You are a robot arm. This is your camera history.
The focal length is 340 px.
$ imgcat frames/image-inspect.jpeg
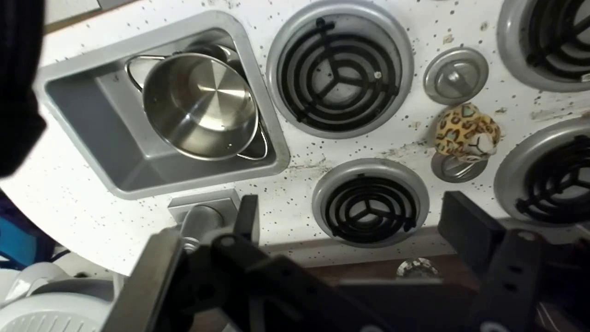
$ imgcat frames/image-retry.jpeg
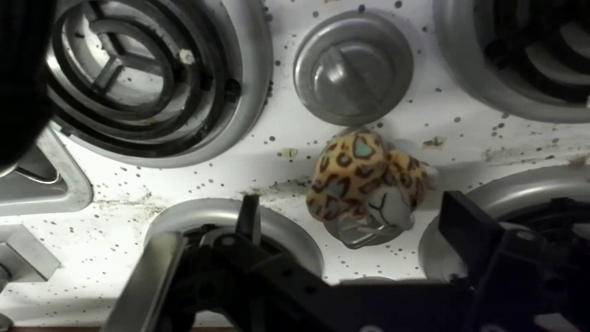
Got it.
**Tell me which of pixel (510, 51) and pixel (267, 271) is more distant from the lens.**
Pixel (510, 51).

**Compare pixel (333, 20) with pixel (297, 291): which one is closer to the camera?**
Pixel (297, 291).

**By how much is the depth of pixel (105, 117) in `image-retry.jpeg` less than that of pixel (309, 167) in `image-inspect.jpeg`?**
20.9 centimetres.

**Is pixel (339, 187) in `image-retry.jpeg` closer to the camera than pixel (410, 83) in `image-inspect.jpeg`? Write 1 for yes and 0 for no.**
1

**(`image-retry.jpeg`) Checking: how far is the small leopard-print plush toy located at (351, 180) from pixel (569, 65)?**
Roughly 9.6 centimetres.

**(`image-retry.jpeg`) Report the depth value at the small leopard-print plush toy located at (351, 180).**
Roughly 16.0 centimetres.

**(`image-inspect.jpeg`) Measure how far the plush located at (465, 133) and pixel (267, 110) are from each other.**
Roughly 19.1 centimetres.

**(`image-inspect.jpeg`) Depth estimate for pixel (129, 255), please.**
Roughly 53.5 centimetres.

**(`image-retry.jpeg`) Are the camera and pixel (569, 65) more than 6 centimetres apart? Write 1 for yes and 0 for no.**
1

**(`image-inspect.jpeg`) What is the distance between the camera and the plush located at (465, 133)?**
Roughly 30.9 centimetres.

